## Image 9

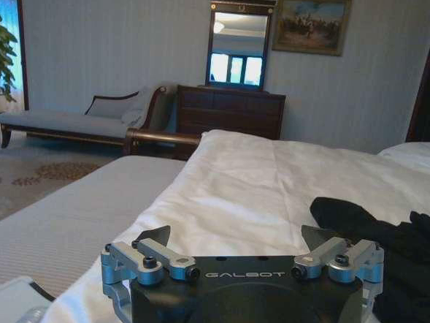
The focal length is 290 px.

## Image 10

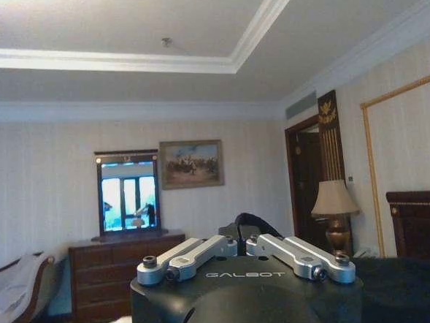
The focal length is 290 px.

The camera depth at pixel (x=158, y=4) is 6.4 ft.
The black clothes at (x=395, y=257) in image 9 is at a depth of 1.3 ft.
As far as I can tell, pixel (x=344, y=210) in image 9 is 1.7 ft from the camera.
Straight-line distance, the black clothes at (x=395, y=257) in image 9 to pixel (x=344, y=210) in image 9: 0.4 ft.
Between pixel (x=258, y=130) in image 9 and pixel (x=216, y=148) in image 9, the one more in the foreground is pixel (x=216, y=148) in image 9.
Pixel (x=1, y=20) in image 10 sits 6.6 ft from the camera.
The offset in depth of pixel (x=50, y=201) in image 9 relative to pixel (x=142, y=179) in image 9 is -1.0 ft.
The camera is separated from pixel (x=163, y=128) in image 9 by 11.4 ft.
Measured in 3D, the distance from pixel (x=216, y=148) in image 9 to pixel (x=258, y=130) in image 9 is 6.4 ft.
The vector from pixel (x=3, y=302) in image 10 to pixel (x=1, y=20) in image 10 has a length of 7.8 ft.
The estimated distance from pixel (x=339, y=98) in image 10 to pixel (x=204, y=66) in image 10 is 4.6 ft.
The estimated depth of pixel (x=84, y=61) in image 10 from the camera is 8.5 ft.
